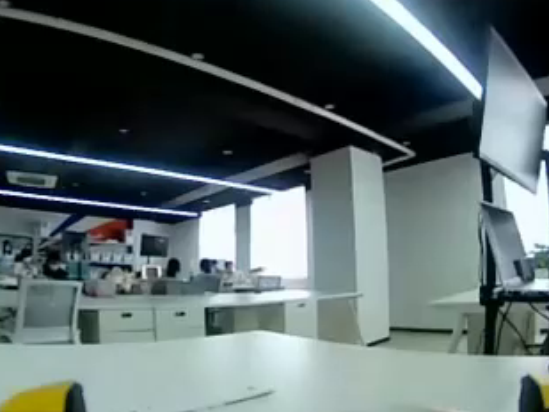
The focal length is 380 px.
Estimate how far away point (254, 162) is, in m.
5.699
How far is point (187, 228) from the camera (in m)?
6.933
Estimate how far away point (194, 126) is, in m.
4.349
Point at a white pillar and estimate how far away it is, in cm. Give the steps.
Location: (347, 198)
Edge pixels: (313, 245), (386, 245)
Size in the image = 386 - 313 = 73 px
True size ≈ 100.1 cm
Distance from the camera = focal length × true size / size in the image = 380 × 100.1 / 73 = 521.1 cm
